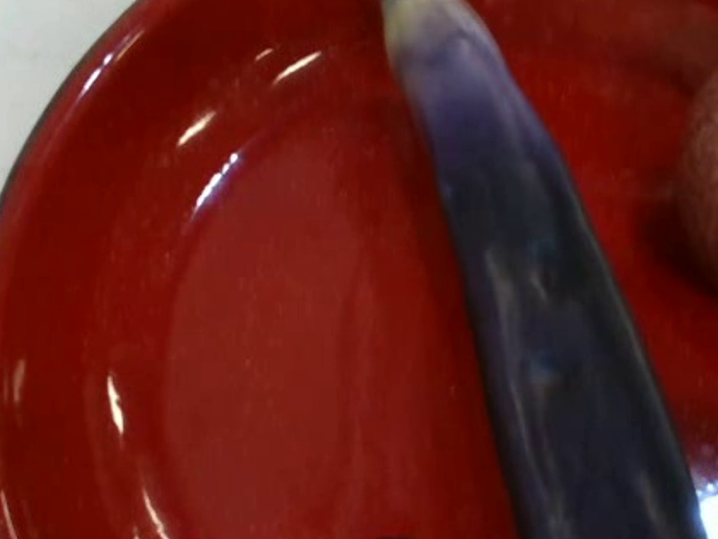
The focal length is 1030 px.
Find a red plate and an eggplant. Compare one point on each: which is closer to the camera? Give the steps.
Red plate: at (221, 370), depth ≈ 26.6 cm
Eggplant: at (609, 527), depth ≈ 20.9 cm
Compare the depths: 20.9 < 26.6
Closer to the camera: eggplant
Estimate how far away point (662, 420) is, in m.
0.21
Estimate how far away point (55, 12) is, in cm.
30.6
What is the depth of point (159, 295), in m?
0.27
